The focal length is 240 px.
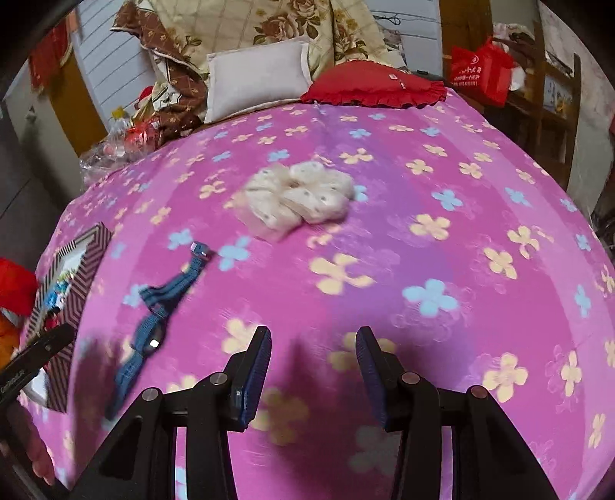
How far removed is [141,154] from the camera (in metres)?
0.622

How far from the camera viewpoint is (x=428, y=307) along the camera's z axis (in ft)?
0.546

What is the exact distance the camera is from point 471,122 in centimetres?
35.8

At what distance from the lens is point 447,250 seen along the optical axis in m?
0.191

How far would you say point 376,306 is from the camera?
176 mm

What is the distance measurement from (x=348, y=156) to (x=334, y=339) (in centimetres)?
26.1

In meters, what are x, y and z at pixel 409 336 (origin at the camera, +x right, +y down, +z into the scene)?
(0.073, 0.046, 0.157)

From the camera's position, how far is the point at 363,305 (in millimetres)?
178

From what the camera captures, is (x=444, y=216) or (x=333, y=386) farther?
(x=444, y=216)

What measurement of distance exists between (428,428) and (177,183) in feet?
1.534

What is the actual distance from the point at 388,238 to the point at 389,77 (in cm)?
50.2

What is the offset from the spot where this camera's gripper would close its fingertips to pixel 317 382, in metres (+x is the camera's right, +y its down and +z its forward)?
(0.004, 0.038, 0.022)

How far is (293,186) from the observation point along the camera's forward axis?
24.1 centimetres

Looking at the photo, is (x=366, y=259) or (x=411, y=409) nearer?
(x=411, y=409)

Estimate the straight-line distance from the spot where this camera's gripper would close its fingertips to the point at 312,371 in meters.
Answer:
0.042

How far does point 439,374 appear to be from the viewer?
136mm

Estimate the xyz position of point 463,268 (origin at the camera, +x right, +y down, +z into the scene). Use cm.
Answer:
(13.7, -0.4, 17.9)

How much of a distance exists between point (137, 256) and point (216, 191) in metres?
0.148

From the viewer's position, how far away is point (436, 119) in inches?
14.47

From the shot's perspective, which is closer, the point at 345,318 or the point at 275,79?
the point at 345,318

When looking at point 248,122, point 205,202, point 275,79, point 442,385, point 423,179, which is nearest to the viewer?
point 442,385

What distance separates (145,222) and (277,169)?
0.801 ft

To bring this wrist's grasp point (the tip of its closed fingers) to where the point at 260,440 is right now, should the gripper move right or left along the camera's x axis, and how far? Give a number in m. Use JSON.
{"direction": "left", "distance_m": 0.035}

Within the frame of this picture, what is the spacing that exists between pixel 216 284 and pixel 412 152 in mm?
322

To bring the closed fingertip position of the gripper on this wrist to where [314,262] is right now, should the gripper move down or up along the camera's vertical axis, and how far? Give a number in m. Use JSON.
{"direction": "up", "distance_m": 0.046}

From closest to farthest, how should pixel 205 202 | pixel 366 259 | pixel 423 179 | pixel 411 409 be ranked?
pixel 411 409, pixel 366 259, pixel 423 179, pixel 205 202

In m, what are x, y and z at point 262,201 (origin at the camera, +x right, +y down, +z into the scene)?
(-0.048, -0.073, 0.233)
